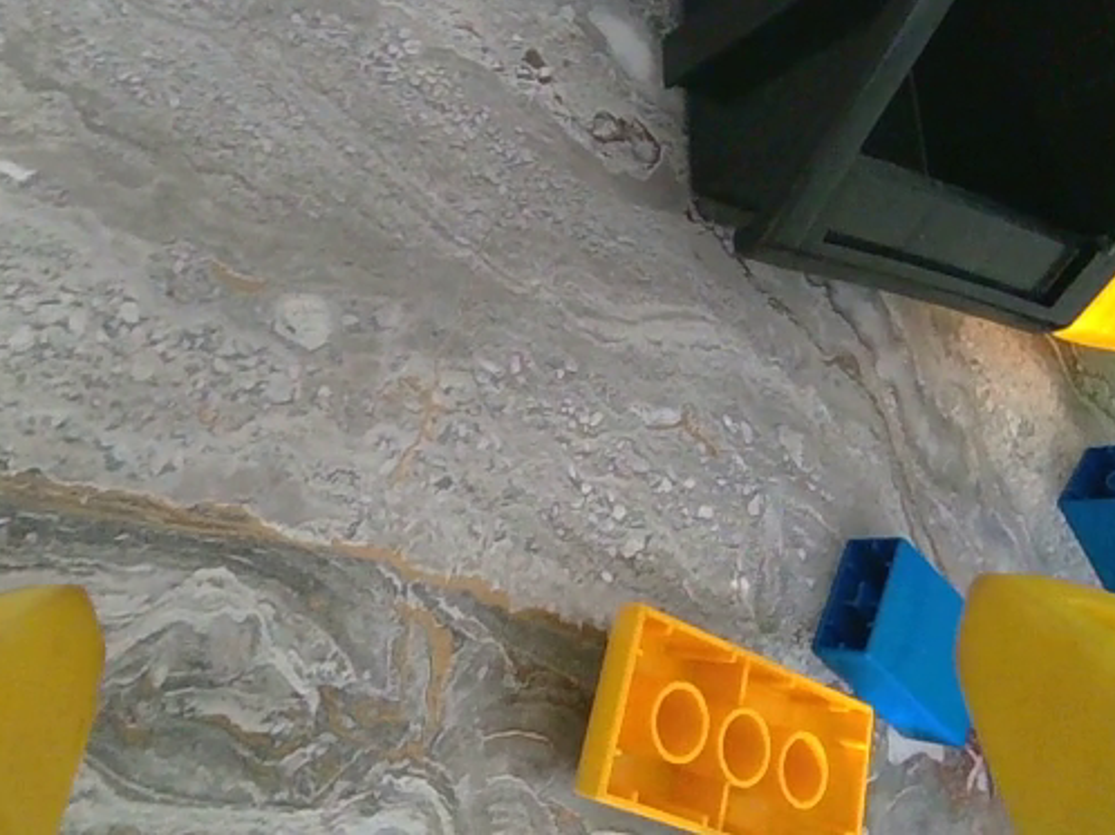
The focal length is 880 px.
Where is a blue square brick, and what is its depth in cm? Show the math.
Pixel: (885, 639)
Edge pixels: (881, 540), (895, 726)
Apparent size = √((895 - 881)² + (726 - 540)²) = 187 px
Real size ≈ 4.3 cm
Depth = focal length · real size / apparent size = 880 · 4.3 / 187 = 20.2 cm
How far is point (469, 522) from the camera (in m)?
0.165
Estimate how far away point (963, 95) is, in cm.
26.9
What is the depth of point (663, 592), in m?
0.185
